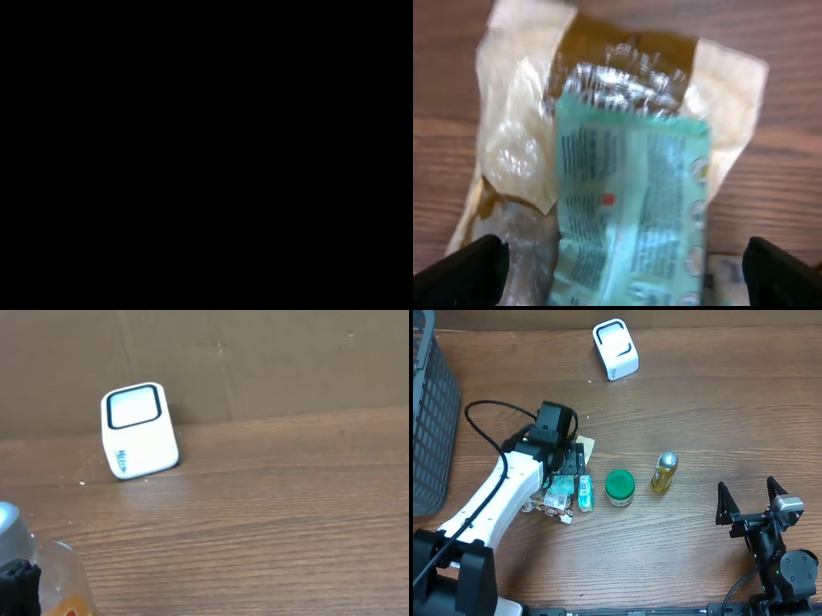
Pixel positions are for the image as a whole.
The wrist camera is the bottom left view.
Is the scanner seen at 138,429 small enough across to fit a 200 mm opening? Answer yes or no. yes
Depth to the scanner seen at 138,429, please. about 526 mm
